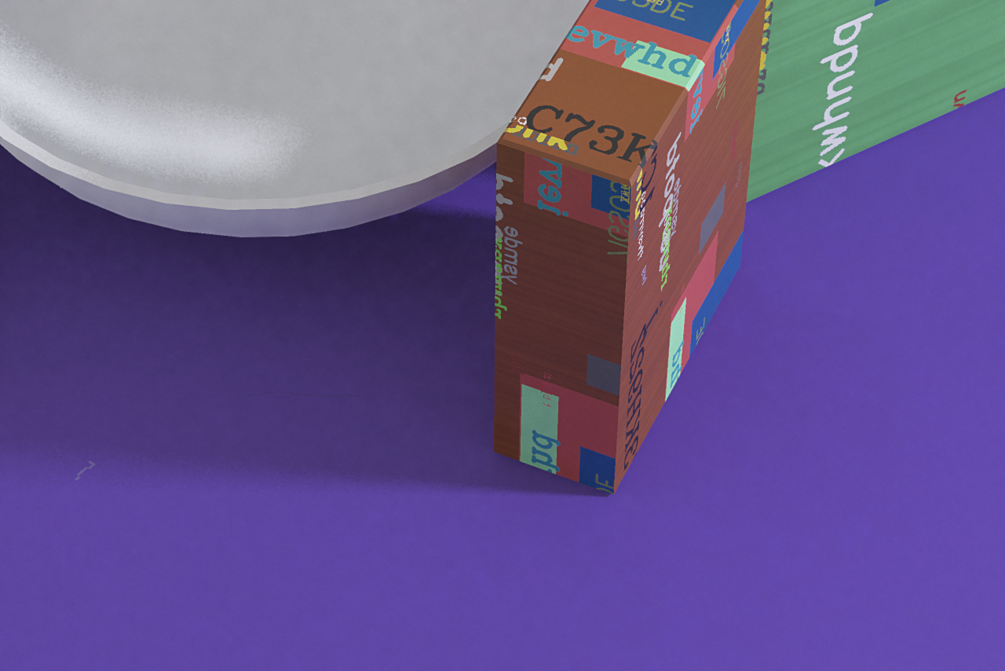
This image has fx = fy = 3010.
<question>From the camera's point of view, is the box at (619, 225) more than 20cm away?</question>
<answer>yes</answer>
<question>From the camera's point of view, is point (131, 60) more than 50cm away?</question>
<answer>yes</answer>
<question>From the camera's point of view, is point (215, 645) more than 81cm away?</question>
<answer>no</answer>
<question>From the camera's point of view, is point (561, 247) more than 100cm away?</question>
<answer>no</answer>
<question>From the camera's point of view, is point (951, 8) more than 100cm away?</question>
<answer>no</answer>
